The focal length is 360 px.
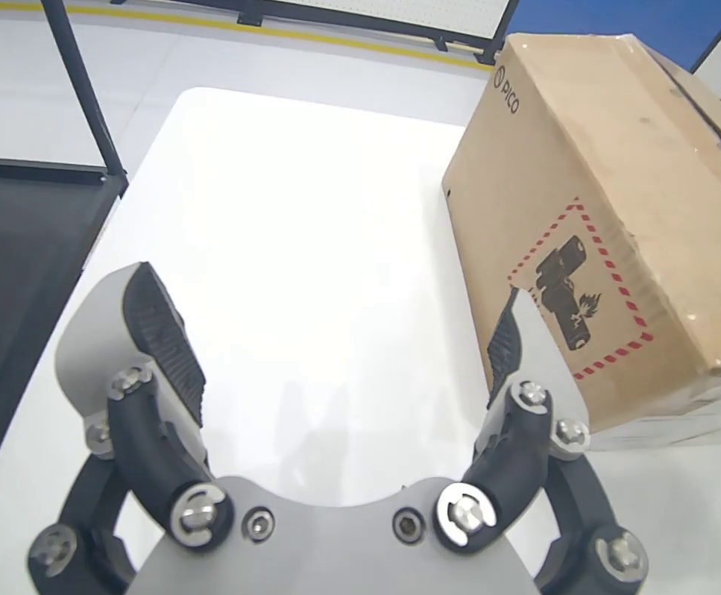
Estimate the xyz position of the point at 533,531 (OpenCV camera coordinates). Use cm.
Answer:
(11.4, 15.4, 24.3)

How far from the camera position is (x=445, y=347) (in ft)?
1.013

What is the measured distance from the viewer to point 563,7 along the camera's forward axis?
2.002m

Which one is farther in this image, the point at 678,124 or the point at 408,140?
the point at 408,140

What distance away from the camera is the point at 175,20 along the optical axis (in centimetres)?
175.2

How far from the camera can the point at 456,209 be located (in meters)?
0.375

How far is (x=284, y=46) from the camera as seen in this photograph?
1.815 meters

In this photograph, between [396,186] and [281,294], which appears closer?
[281,294]

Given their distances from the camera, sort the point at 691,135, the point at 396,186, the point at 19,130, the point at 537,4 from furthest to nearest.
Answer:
the point at 537,4
the point at 19,130
the point at 396,186
the point at 691,135

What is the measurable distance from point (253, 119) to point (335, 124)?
0.345 feet

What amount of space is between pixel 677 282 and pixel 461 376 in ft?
0.533

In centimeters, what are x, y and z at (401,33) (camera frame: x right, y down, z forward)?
(25.5, -162.3, 207.1)

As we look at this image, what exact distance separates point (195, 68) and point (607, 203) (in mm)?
1937

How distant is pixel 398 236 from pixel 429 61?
2191 millimetres

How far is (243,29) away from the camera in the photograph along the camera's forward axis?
1.835m

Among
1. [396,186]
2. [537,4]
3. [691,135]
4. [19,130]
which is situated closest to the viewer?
[691,135]

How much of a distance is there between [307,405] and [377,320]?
95 millimetres

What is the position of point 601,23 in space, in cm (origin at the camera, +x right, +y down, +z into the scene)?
(151.3, -171.0, 209.1)

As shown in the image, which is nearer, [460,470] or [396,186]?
[460,470]

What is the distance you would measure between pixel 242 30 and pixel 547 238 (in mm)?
2294

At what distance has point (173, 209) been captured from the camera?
12.96 inches

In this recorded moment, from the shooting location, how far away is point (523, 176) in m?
0.263

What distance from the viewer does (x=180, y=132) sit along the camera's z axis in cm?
39.0
